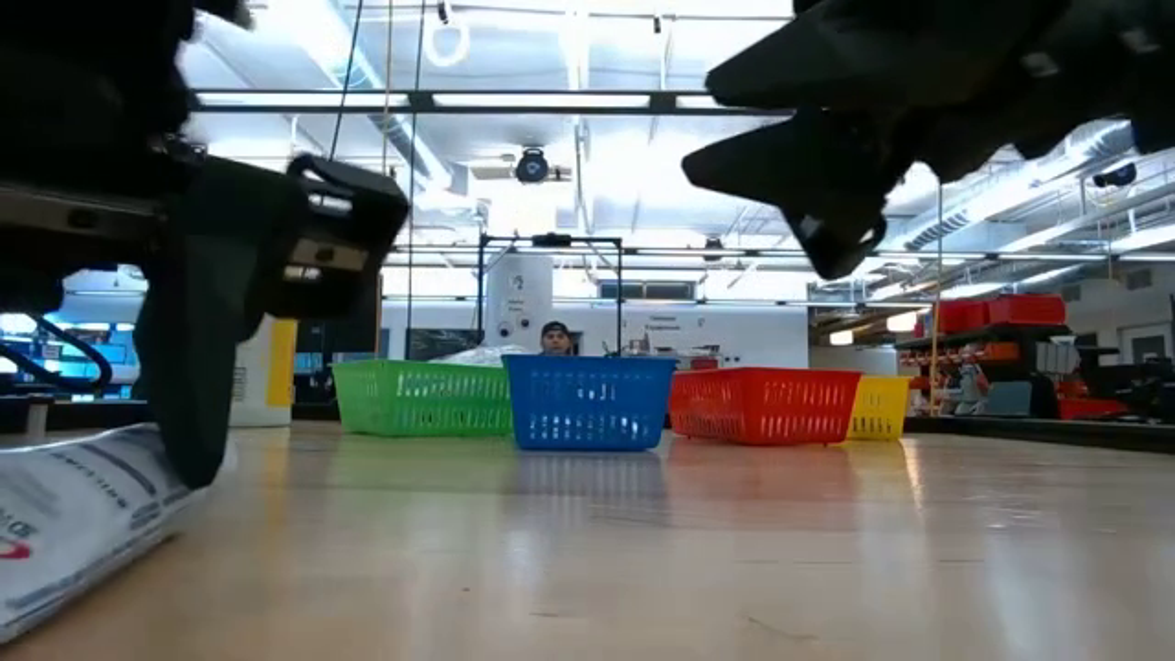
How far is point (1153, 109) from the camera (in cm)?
24.5
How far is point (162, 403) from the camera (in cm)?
12.9
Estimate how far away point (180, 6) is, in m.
0.14
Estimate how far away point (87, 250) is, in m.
0.16
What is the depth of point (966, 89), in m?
0.17
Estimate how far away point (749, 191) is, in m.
0.21
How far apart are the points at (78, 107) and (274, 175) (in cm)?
4.7
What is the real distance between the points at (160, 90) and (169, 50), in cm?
1.0
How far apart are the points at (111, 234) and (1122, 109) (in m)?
0.33
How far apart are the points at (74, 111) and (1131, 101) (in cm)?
33.3
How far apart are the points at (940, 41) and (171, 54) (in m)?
0.20
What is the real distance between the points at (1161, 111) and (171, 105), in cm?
35.2
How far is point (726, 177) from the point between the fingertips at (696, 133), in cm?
2.2
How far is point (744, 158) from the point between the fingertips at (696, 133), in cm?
2.9
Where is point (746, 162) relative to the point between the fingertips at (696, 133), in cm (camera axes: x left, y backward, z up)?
-2.1, -2.0, -0.4
